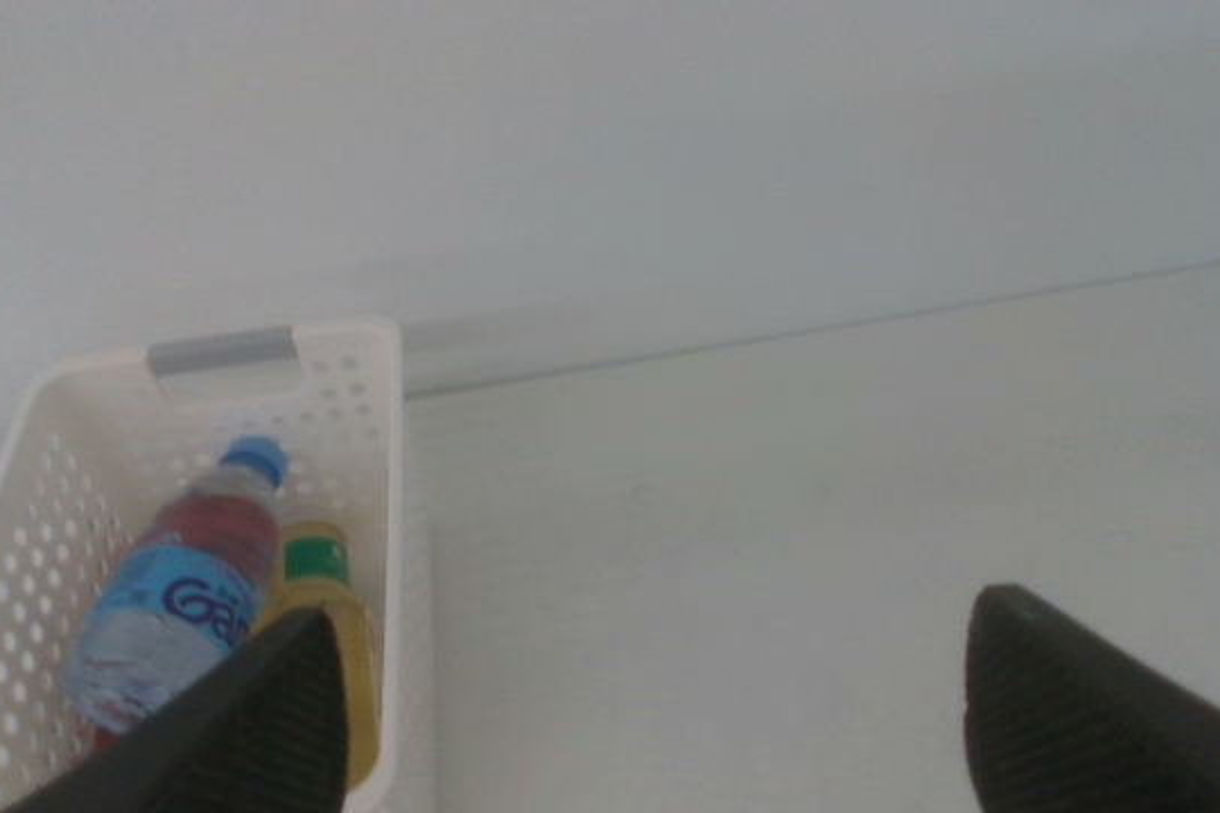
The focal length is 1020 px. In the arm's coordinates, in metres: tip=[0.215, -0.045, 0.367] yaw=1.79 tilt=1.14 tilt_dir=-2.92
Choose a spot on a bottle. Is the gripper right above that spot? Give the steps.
Bottle: pixel (170, 617)
Going straight down, the gripper lands: below the image
Error right in the image ~ -0.208 m
Error up in the image ~ 0.190 m
Image right, in the arm's axes = (cos(yaw), sin(yaw)) = (cos(1.79), sin(1.79)) = (-0.217, 0.976)
Image up, in the arm's axes = (-sin(yaw), cos(yaw)) = (-0.976, -0.217)
Move = error right * image right + error up * image up = -0.208 * (-0.217, 0.976) + 0.190 * (-0.976, -0.217) = (-0.140, -0.244) m
New position = tip + move = (0.215, -0.045) + (-0.140, -0.244) = (0.075, -0.289) m
Distance to move = sqrt((-0.140)**2 + (-0.244)**2) = 0.281 m
Lined up (within 0.02 m)? 0.281 >= 0.02, so no
